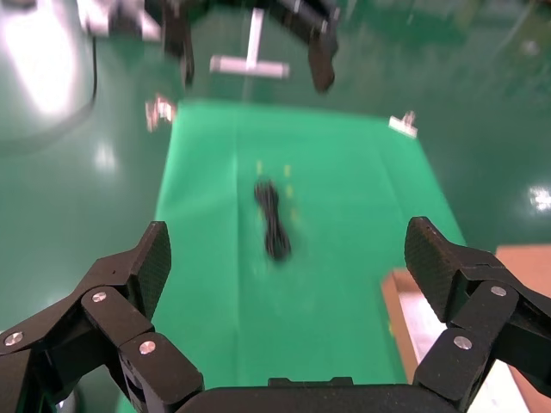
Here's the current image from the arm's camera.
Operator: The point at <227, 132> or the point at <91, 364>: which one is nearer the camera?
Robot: point at <91, 364>
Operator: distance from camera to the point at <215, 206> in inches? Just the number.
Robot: 26.2
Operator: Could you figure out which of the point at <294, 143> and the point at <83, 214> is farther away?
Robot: point at <294, 143>
